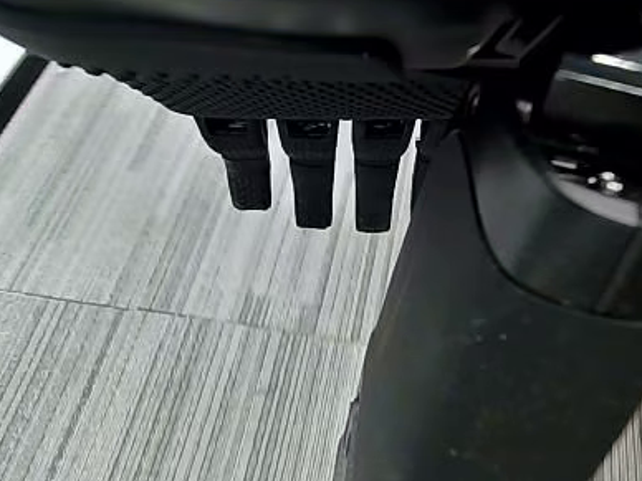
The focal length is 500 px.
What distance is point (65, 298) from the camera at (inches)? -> about 25.7 in
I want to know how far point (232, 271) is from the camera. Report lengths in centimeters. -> about 63.1 cm
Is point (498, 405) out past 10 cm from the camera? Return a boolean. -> false
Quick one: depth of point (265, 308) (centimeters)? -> about 60.4 cm
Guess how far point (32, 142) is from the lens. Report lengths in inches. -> about 30.7 in
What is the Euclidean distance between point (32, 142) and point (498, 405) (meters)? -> about 0.863 m
